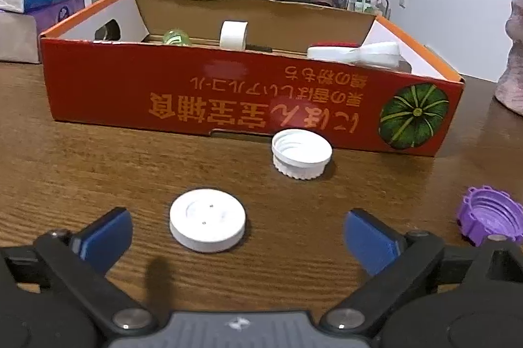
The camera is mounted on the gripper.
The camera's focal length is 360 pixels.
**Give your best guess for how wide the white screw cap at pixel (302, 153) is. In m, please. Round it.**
about 0.04 m

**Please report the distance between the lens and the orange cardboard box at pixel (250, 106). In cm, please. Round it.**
about 26 cm

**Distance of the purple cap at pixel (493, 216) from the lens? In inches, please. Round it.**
about 8 in

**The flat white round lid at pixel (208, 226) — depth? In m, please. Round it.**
about 0.18 m

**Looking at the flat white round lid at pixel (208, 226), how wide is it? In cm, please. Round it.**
about 4 cm

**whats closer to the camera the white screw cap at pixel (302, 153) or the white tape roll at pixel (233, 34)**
the white screw cap

